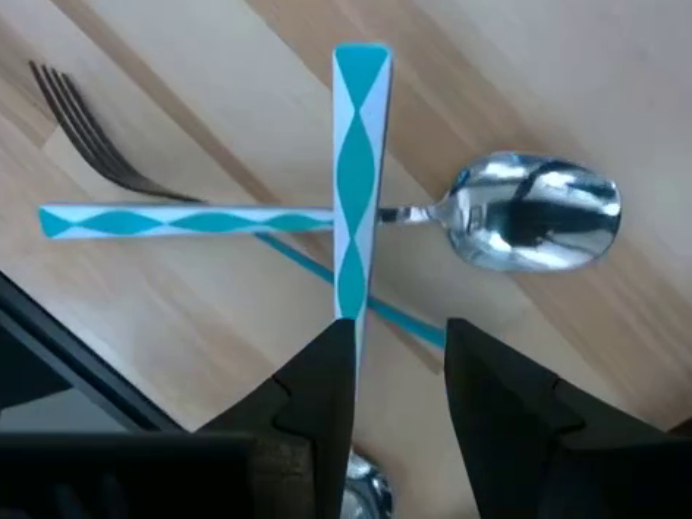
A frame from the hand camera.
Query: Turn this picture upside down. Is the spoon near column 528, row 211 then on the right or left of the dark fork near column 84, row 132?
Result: left
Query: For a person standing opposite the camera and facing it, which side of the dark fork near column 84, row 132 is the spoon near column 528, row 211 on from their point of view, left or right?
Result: left
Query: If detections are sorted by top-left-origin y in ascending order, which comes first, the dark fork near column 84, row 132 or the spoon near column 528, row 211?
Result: the dark fork
